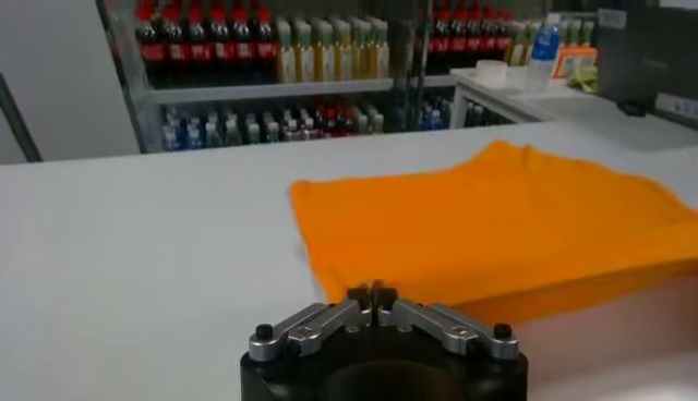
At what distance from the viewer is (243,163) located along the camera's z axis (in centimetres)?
59.7

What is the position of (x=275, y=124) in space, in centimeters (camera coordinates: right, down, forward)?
(-28.0, -30.9, 136.4)

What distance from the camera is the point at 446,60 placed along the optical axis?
145.4cm

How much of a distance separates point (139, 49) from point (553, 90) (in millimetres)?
1299

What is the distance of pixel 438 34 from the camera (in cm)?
137.8

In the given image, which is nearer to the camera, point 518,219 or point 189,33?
point 518,219

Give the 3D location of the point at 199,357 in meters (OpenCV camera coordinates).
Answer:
(-0.126, 0.127, 0.299)

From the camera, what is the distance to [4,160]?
5.424 feet

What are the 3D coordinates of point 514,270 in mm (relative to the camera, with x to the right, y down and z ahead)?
(179, 70, 388)

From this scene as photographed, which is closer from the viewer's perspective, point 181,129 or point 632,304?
point 632,304

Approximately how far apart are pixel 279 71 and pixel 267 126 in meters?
0.207

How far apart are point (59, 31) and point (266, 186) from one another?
157.1 cm

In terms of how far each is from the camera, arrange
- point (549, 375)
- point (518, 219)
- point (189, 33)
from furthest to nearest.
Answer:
point (189, 33) > point (518, 219) > point (549, 375)

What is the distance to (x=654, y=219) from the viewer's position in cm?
48.1

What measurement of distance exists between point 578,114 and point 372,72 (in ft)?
2.431

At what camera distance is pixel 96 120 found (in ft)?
5.478

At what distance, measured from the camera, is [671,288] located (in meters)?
0.382

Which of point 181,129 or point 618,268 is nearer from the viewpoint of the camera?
point 618,268

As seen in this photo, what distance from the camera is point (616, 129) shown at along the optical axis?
31.62 inches

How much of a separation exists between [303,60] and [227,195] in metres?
0.908

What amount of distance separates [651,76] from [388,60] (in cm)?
80.8

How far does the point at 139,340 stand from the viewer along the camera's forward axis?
1.022ft

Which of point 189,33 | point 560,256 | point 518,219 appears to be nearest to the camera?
point 560,256
